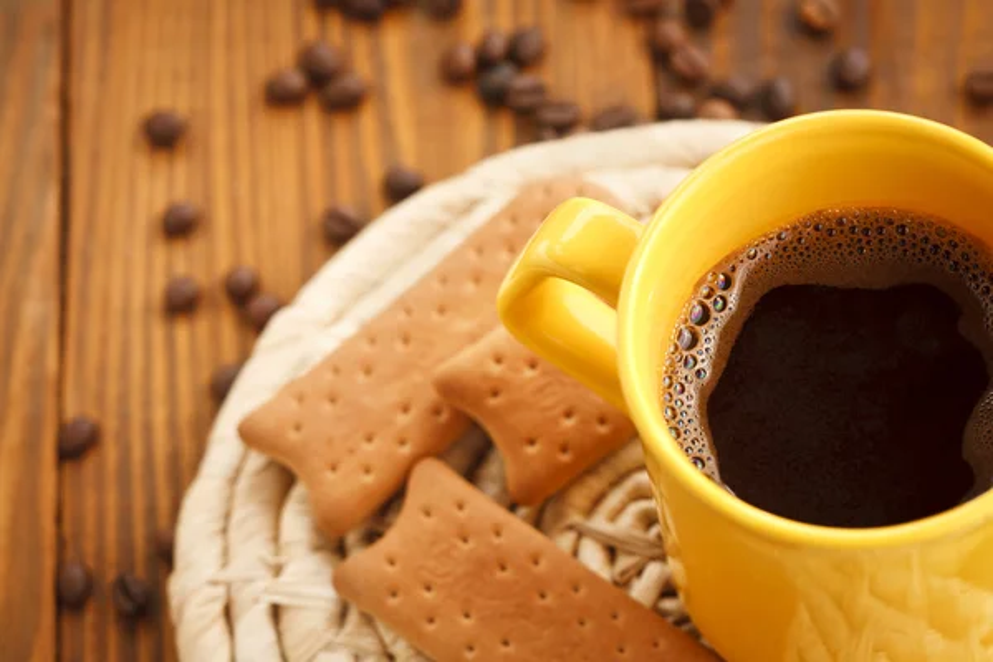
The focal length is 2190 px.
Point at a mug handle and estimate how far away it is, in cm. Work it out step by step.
Pixel: (573, 292)
Endpoints: (570, 374), (576, 197)
Size in the image = √((576 − 570)² + (374 − 197)²) = 177 px
Actual size ≈ 3.5 cm
Distance from the camera = focal length × actual size ÷ size in the image = 2190 × 3.5 ÷ 177 = 43.3 cm
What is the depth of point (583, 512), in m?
0.51
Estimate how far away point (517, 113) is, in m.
0.62
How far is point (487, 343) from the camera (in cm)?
50.1
